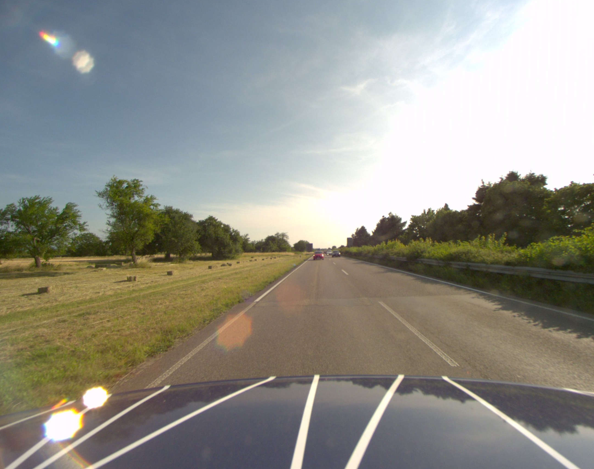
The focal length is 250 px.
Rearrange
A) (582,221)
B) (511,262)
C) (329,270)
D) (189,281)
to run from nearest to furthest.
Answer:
(511,262)
(189,281)
(329,270)
(582,221)

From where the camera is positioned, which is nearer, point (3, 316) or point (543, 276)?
point (543, 276)

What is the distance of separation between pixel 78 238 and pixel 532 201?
53.0 metres

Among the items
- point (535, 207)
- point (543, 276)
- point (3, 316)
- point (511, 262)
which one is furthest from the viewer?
point (535, 207)

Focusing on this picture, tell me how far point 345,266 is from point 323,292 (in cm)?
1336

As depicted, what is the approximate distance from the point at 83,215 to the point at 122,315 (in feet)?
96.0

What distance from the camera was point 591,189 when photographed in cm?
2107

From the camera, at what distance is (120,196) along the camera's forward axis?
28.1 m

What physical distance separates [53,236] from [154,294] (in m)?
24.9

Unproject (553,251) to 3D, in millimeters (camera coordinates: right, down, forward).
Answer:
(7444, 482, 6558)

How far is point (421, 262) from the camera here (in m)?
15.0

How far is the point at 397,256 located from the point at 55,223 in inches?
1357

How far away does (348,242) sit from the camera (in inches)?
2463

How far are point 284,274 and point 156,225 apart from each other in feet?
65.5

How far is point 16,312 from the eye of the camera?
9140 mm

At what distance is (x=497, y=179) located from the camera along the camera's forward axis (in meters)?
40.2

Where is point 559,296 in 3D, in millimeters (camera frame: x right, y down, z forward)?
(7051, 1670, 5975)

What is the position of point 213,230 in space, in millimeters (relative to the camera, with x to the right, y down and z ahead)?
(-18723, -542, 59334)

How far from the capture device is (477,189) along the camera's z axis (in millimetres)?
39906

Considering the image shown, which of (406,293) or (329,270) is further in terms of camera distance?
(329,270)

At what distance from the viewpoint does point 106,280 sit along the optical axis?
18178mm

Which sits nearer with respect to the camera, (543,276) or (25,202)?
(543,276)

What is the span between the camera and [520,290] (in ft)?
22.8
